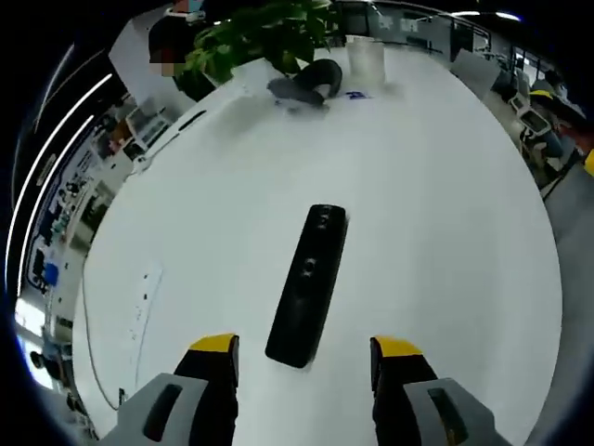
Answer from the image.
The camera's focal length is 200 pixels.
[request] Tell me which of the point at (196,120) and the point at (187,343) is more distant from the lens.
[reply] Between the point at (196,120) and the point at (187,343), the one lying at greater depth is the point at (196,120).
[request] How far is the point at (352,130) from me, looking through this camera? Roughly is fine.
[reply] From the viewpoint of this photo, the point at (352,130) is 0.27 metres away.
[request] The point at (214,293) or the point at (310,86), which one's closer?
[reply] Between the point at (310,86) and the point at (214,293), the one more in the foreground is the point at (214,293).
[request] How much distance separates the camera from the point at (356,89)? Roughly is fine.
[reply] Seen from the camera, the point at (356,89) lies at a depth of 0.35 metres.
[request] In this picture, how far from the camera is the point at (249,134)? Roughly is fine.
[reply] From where the picture was taken, the point at (249,134) is about 0.33 metres away.
